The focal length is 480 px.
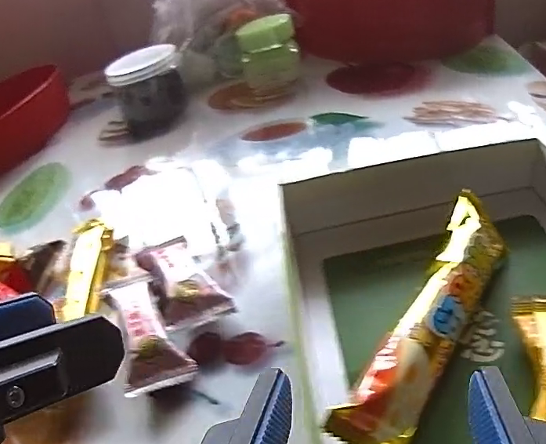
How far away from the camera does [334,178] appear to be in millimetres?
246

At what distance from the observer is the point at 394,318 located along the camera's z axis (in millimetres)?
209

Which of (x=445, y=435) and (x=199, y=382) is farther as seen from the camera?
(x=199, y=382)

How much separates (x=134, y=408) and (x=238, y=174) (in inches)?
7.09

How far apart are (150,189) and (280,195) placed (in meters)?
0.146

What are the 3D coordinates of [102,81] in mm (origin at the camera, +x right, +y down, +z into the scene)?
(-238, -189, 611)

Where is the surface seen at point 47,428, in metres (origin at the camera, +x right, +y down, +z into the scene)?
(-0.119, 0.099, 0.209)

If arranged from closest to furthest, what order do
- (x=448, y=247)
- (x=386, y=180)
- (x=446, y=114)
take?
(x=448, y=247)
(x=386, y=180)
(x=446, y=114)

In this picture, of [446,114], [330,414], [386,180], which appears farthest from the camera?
[446,114]

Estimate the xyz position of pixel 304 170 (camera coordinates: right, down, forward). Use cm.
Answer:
(2.1, -3.4, 32.2)

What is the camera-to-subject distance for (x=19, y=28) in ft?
2.084

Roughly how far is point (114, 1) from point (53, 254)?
0.472 m

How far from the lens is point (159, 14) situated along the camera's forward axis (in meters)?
0.477

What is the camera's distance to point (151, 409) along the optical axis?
0.675ft

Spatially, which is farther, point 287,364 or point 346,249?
point 346,249

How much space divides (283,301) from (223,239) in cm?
6.6

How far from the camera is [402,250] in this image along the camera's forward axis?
0.240m

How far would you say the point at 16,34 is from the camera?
0.639 meters

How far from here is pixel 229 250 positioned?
0.907 feet

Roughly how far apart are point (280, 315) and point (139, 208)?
15.4cm

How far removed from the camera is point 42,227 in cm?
35.1

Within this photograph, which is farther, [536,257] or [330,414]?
[536,257]

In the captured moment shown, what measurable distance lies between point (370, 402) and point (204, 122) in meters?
0.319
